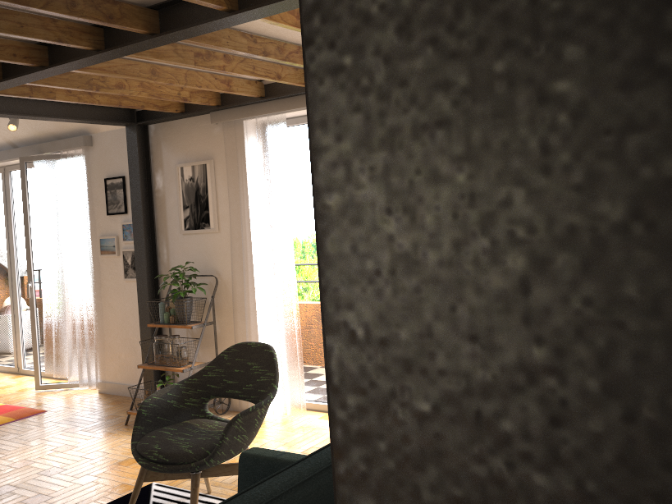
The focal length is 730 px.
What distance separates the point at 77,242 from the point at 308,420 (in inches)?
113

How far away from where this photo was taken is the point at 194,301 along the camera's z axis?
19.5 ft

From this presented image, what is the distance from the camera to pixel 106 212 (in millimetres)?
6463

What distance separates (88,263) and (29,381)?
168cm

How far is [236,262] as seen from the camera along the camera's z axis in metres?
5.59

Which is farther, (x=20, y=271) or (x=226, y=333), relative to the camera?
(x=20, y=271)

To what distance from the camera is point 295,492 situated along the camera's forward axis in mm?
2046

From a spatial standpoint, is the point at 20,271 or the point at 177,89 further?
the point at 20,271

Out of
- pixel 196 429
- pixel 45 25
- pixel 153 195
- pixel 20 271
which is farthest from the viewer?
pixel 20 271

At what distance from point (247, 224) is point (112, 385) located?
7.27ft

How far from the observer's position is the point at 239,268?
18.4ft

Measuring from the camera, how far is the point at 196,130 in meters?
5.78

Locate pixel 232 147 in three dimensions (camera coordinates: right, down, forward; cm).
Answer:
(-80, -81, 555)

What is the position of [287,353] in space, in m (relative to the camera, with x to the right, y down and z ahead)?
(-0.36, 0.74, 5.35)

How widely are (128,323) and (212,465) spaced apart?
329cm

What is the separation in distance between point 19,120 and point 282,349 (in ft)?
11.5

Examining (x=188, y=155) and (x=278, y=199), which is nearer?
(x=278, y=199)

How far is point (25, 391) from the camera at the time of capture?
695cm

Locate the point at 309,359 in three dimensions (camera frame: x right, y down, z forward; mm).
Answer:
(-206, 826, 5635)

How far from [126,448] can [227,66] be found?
2672 mm

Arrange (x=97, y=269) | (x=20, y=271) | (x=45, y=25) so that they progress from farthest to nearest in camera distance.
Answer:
1. (x=20, y=271)
2. (x=97, y=269)
3. (x=45, y=25)

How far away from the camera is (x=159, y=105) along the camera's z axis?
5.45 meters

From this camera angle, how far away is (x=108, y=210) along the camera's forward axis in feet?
21.1
